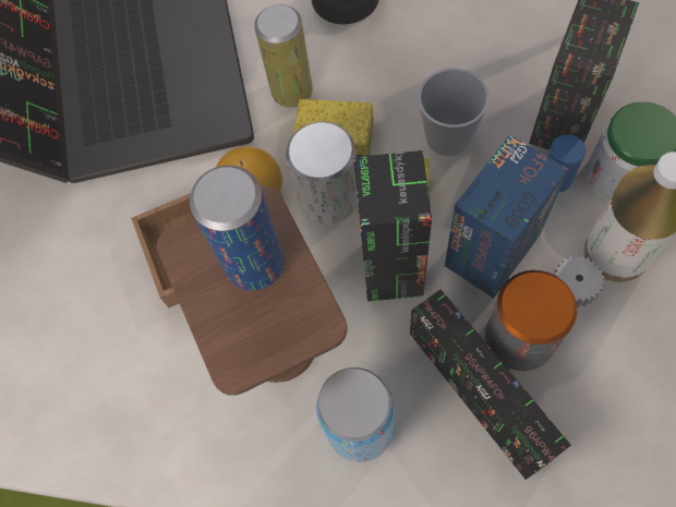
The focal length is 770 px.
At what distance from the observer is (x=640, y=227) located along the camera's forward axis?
72.5 cm

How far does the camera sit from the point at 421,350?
0.831 m

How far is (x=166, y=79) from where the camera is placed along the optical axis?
3.204 feet

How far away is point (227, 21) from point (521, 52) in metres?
0.380

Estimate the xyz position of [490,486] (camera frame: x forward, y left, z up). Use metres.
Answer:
(0.773, -0.152, -0.233)

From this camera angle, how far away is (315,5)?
99.7 centimetres

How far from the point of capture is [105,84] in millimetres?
980

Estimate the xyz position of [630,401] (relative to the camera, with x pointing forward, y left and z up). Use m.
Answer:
(0.797, -0.300, -0.152)

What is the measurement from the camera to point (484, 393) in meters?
0.724

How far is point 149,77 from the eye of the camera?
3.212ft

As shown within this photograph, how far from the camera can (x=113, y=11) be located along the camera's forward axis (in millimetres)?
1024

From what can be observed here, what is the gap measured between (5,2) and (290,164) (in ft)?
1.512

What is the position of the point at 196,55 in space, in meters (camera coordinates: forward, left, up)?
(0.988, 0.182, 0.256)

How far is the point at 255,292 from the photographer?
2.179 feet

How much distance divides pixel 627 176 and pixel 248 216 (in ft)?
1.289
